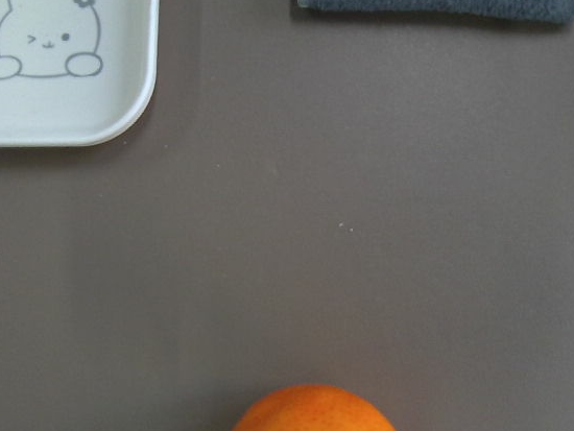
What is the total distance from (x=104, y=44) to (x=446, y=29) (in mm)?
156

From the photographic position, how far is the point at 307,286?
0.684ft

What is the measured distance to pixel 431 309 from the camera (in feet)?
0.667

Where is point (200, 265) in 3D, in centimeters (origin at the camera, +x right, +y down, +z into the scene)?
(-3.8, 2.2, 21.4)

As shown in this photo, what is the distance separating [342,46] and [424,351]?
0.138 metres

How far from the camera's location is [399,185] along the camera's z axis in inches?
8.28

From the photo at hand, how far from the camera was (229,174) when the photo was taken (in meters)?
0.217

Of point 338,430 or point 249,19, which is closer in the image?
point 338,430

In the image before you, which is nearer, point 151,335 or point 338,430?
point 338,430

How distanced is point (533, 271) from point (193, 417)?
157 mm

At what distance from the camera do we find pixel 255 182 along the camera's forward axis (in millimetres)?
216

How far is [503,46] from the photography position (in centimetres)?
21.3

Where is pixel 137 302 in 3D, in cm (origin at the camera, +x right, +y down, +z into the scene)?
(-6.7, 3.9, 21.4)

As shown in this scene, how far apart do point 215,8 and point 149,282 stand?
13.0 centimetres

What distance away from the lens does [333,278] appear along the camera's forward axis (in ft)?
0.683

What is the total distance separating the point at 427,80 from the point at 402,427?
5.84 inches

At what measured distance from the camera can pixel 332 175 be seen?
0.213 metres

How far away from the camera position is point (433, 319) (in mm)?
203

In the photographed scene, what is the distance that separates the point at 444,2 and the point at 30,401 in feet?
0.826

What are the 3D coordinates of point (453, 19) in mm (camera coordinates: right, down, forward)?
(74, -87, 216)

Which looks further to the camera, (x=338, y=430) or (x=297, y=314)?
(x=297, y=314)
